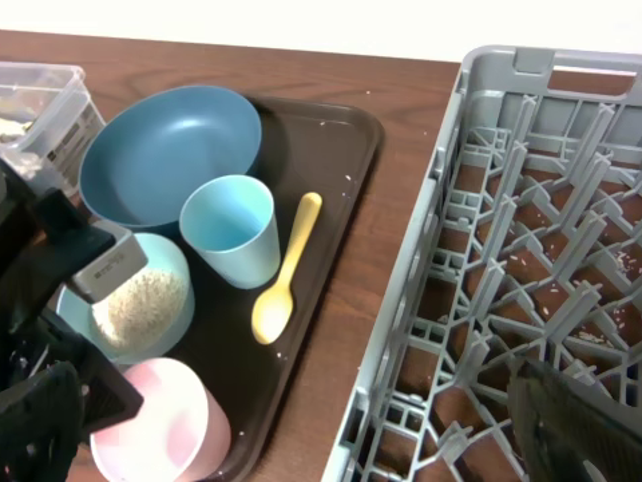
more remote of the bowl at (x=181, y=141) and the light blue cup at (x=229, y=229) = The bowl.
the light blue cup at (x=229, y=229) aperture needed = 9.5 cm.
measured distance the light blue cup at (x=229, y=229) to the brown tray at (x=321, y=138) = 17.1 cm.
